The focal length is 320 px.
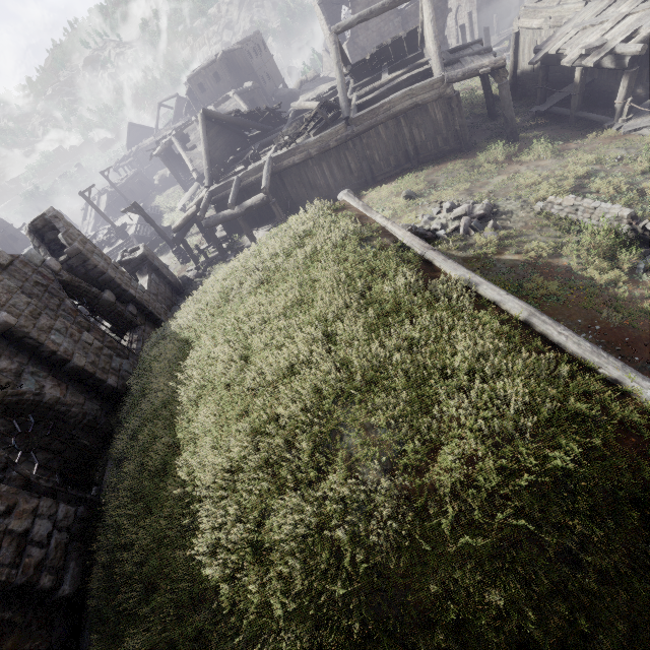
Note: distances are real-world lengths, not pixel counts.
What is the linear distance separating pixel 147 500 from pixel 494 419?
14.7ft

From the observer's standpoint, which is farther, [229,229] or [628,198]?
[229,229]

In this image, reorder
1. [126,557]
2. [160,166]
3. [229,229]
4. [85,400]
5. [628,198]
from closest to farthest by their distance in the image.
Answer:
[126,557]
[85,400]
[628,198]
[229,229]
[160,166]

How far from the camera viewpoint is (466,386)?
3.42 m

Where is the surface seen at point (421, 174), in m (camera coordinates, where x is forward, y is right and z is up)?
(16.03, 4.78, 7.44)

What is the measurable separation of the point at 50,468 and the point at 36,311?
12.2 feet

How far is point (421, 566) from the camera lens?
2928mm

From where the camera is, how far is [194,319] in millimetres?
6816

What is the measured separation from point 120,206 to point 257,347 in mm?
60183

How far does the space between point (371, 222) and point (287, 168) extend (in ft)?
43.6

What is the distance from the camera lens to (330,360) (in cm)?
407

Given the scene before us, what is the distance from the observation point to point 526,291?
8047mm

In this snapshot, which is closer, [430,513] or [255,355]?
[430,513]

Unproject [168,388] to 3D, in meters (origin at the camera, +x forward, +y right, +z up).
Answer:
(5.65, -2.73, -1.10)

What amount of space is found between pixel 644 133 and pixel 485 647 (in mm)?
18161

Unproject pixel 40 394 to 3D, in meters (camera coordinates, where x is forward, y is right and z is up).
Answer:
(6.97, -6.11, -1.49)

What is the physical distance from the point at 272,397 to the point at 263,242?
4803mm

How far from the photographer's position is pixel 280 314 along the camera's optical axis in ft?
17.1

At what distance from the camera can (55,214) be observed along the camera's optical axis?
11.2m

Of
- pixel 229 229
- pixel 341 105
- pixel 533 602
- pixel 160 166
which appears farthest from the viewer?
pixel 160 166

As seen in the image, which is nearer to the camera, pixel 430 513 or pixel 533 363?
pixel 430 513

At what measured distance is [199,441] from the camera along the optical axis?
447 centimetres

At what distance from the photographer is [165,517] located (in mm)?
4270
